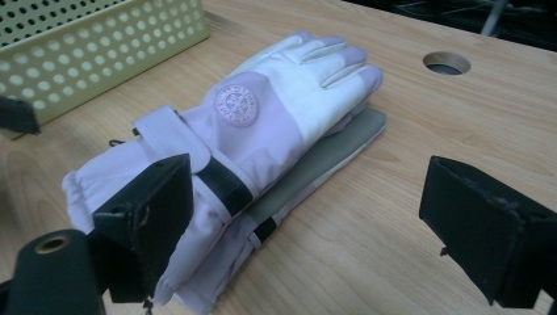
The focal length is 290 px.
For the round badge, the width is 0.027 metres.
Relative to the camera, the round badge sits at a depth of 0.186 metres.
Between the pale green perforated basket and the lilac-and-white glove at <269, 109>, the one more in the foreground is the lilac-and-white glove.
